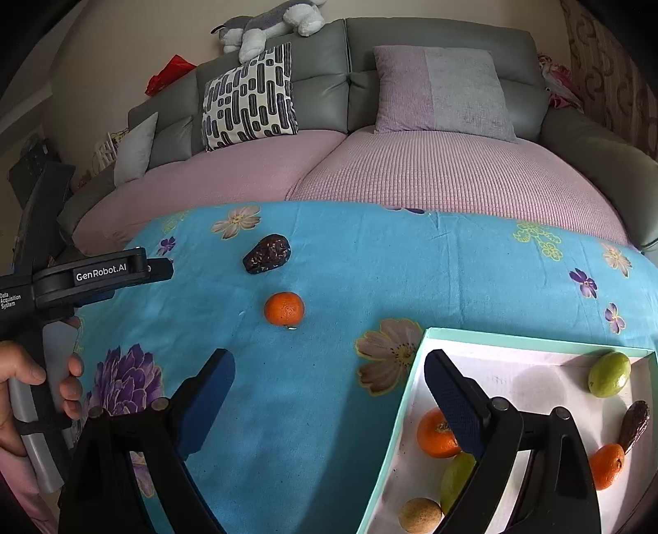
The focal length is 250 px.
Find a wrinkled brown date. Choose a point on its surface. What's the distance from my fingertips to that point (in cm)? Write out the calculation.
Where the fingertips would meet: pixel (329, 352), depth ≈ 12.9 cm
Wrinkled brown date: pixel (270, 253), depth ≈ 26.3 cm
Ahead = object depth - fingertip depth = 26.3 - 12.9 = 13.4 cm
Right of the fingertips ≈ -6.2 cm
Down from the fingertips ≈ -6.8 cm
Distance = √(ahead² + right² + down²) = √(13.4² + (-6.2)² + (-6.8)²) = 16.3 cm
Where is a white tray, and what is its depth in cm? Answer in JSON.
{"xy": [412, 473], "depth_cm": 12.4}
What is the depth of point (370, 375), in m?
0.183
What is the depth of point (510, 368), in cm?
15.3
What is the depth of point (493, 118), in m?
0.447
